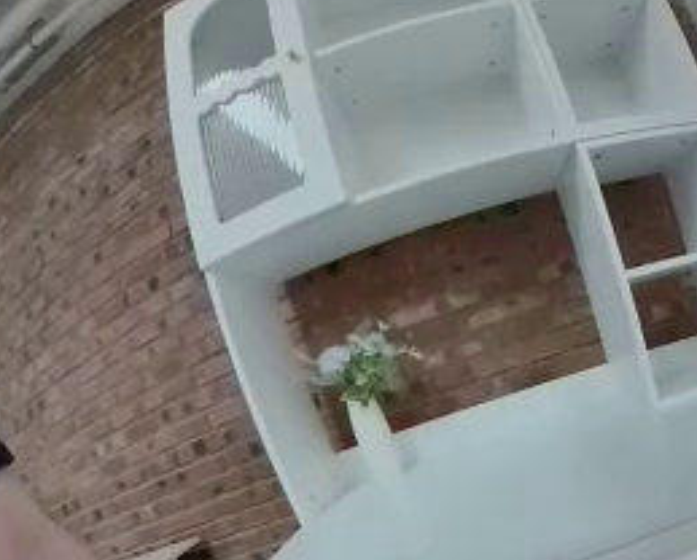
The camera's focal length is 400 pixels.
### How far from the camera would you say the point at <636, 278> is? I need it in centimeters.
Approx. 63.1 centimeters

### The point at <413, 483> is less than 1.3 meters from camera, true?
Yes

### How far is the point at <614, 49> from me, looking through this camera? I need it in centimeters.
Approx. 88.0 centimeters

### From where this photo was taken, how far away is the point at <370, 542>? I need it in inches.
Approx. 19.9 inches

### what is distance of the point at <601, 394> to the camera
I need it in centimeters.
Approx. 76.5 centimeters

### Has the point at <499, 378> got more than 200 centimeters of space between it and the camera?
No

